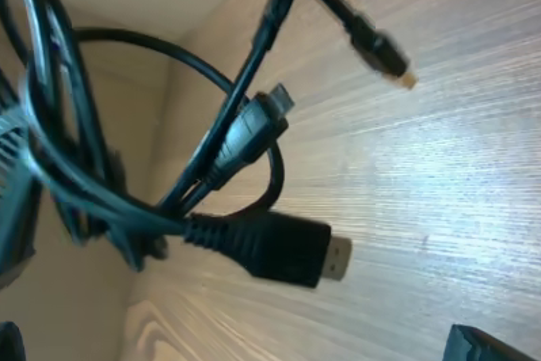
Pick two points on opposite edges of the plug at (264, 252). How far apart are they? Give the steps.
True span ≈ 2.1 cm
Edge pixels: (260, 277), (273, 212)
Span in pixels = √((273 - 260)² + (277 - 212)²) = 66 px
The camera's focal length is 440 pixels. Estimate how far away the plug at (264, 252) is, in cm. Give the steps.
Depth = focal length · true span / span in pixels = 440 · 2.1 / 66 = 14.0 cm
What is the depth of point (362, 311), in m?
0.374
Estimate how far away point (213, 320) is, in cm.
60.1
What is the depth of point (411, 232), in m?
0.346
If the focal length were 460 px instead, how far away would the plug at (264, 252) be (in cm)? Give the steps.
Depth = focal length · true span / span in pixels = 460 · 2.1 / 66 = 14.6 cm
